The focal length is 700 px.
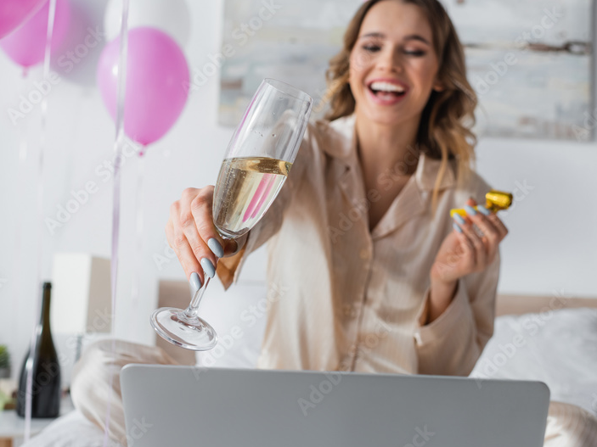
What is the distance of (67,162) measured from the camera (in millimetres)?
2437

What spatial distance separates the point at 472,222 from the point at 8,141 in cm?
183

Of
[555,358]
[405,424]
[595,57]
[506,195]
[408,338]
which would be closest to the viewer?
[405,424]

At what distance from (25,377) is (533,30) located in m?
2.03

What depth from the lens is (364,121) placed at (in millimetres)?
1527

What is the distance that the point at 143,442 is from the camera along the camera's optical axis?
2.17 ft

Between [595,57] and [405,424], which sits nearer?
[405,424]

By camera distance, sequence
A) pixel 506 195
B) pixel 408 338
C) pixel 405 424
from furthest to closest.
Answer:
pixel 408 338 → pixel 506 195 → pixel 405 424

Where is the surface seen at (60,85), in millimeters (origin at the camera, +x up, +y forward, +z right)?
(489, 2454, -839)

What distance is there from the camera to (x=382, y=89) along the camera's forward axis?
4.79 feet

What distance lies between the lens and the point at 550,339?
2200 mm

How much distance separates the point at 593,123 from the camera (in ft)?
8.28

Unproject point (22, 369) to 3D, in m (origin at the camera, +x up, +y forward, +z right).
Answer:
(-0.43, 2.07, -0.82)

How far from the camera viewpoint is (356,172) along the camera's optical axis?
1.47m

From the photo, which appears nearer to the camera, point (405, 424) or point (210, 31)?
point (405, 424)

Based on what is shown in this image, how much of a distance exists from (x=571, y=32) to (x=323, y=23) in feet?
2.89

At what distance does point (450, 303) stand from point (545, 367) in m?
0.92

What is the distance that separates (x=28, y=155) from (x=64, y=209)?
0.23 metres

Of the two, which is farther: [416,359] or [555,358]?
[555,358]

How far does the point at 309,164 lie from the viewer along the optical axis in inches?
56.0

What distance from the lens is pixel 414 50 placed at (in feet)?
4.89

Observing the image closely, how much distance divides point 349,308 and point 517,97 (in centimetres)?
142

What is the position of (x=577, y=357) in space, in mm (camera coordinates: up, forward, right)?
(-407, 2157, 847)
